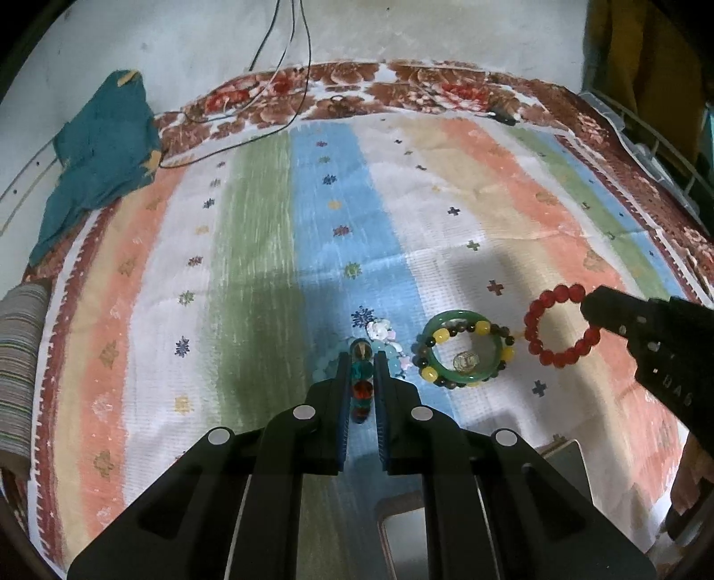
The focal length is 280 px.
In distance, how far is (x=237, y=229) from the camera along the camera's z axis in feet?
1.06

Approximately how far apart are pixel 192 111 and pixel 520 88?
1041 mm

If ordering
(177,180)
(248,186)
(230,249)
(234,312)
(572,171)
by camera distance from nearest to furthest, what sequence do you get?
(234,312) → (230,249) → (248,186) → (177,180) → (572,171)

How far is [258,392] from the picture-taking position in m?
0.21

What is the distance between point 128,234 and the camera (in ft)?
1.09

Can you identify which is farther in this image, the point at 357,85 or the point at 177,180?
the point at 357,85

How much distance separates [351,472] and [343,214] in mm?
283

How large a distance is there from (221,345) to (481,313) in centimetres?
25.5

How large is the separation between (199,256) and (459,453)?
34.4 centimetres

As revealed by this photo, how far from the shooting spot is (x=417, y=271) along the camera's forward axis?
0.28 meters

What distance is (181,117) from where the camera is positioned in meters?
0.54

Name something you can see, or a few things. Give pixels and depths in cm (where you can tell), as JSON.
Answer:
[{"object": "grey striped roll", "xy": [18, 370]}, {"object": "striped cloth", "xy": [268, 268], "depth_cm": 29.0}, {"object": "teal cloth", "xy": [103, 152]}, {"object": "yellow-and-dark bead bracelet", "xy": [480, 329]}, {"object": "multicoloured bead bracelet", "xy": [362, 384]}, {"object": "green bangle", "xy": [464, 350]}]

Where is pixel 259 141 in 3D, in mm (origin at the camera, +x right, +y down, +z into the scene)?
(-205, -309, 464)

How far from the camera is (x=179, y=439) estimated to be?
0.18 metres

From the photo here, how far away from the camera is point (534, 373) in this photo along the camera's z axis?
0.21m

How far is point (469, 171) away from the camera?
1.290 feet

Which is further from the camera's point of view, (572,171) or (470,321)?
(572,171)

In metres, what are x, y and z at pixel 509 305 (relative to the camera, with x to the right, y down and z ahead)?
(0.154, 0.011, 0.255)
